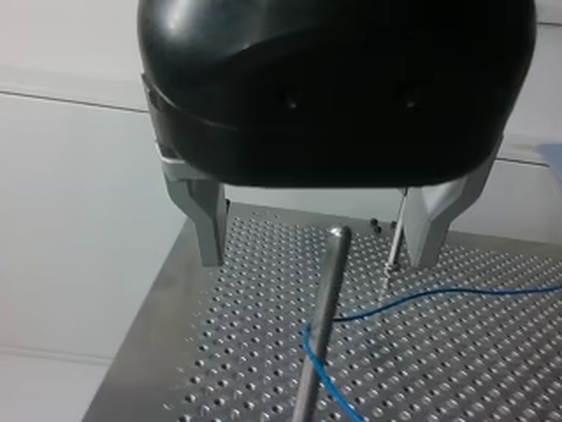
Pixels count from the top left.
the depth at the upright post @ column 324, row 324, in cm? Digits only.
28
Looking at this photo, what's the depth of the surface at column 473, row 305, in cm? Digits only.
56
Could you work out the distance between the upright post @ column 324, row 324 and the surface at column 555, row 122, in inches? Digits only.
50
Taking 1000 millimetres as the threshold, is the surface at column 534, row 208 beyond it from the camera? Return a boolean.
True
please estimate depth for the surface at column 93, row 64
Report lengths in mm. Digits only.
1234
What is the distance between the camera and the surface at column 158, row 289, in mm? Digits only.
496
